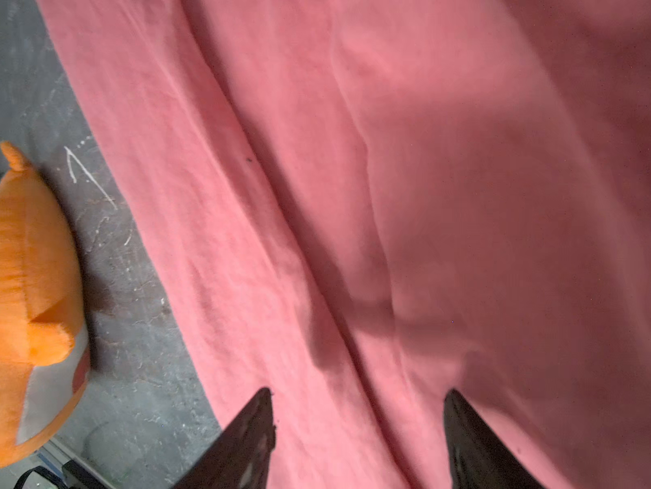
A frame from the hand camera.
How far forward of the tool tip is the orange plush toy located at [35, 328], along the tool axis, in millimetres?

Roughly 87 mm

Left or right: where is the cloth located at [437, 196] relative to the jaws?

Right

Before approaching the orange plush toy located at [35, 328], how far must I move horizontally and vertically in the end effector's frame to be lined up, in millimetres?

223 mm left, 47 mm down

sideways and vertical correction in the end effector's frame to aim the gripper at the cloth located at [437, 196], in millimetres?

28 mm right, 60 mm up

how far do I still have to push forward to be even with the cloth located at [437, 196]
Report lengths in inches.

Roughly 1.1 in

